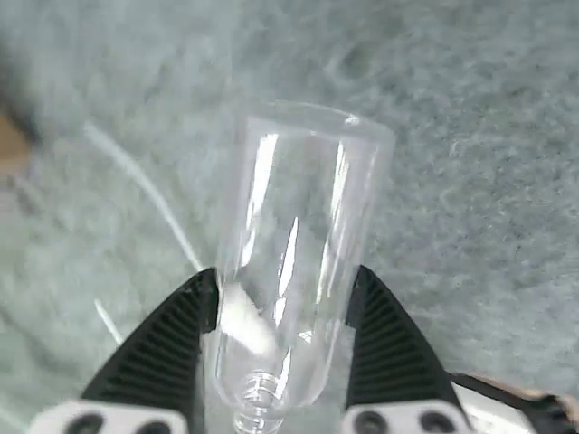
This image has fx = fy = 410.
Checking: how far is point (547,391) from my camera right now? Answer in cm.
23.5
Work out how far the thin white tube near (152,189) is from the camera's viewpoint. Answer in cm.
21.6
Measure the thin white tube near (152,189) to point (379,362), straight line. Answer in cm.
16.2
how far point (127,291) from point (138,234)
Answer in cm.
3.6
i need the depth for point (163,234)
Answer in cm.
22.2
